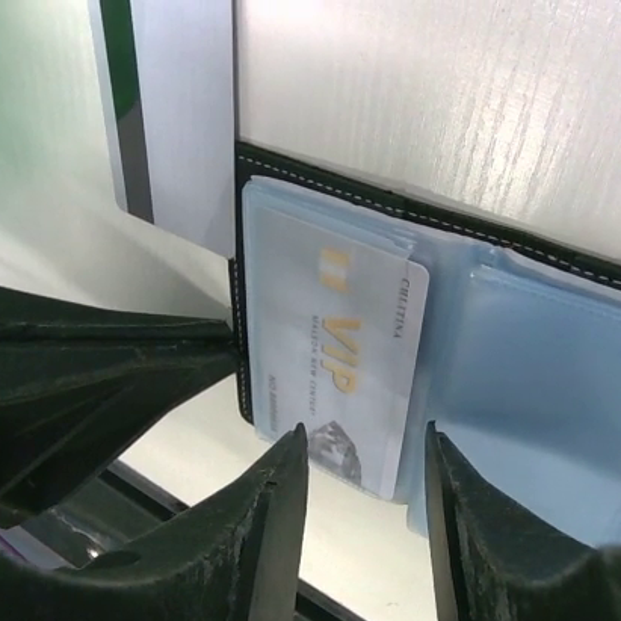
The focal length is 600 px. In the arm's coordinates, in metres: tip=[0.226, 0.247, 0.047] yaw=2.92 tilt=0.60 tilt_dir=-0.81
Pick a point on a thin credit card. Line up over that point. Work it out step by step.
Thin credit card: pixel (336, 302)
Going straight down, the gripper lands at: (409, 397)
Error right in the picture: about -0.023 m
Error up in the picture: about 0.025 m
Picture right, in the arm's axes = (cos(yaw), sin(yaw)) = (cos(2.92), sin(2.92)) = (-0.976, 0.220)
Picture up, in the arm's axes = (-sin(yaw), cos(yaw)) = (-0.220, -0.976)
Move = error right * picture right + error up * picture up = -0.023 * (-0.976, 0.220) + 0.025 * (-0.220, -0.976) = (0.017, -0.029) m
Target = tip + move = (0.226, 0.247) + (0.017, -0.029) = (0.243, 0.218) m
Length of the move = sqrt(0.017^2 + (-0.029)^2) = 0.034 m
Lined up before moving (within 0.02 m)? 0.034 >= 0.02, so no
